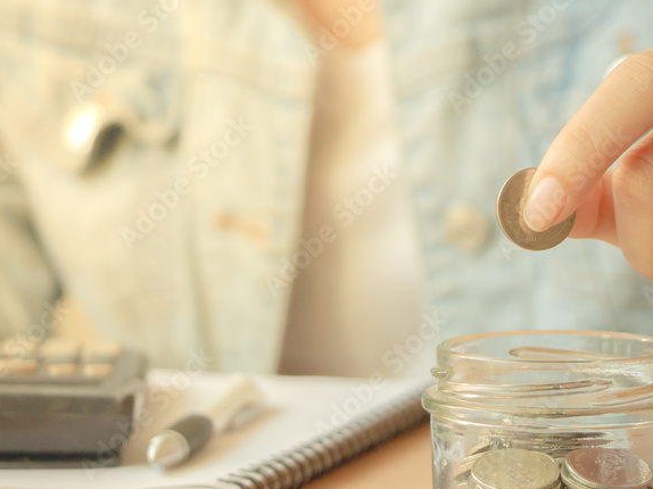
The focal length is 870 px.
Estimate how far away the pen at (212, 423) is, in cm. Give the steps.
Edge pixels: (147, 463), (259, 388)
Actual span across the line of sight: about 8.1 cm
Apparent span = sqrt((259 - 147)^2 + (463 - 388)^2) = 135 px
Distance from the camera = focal length * actual span / apparent span = 870 * 8.1 / 135 = 52.2 cm
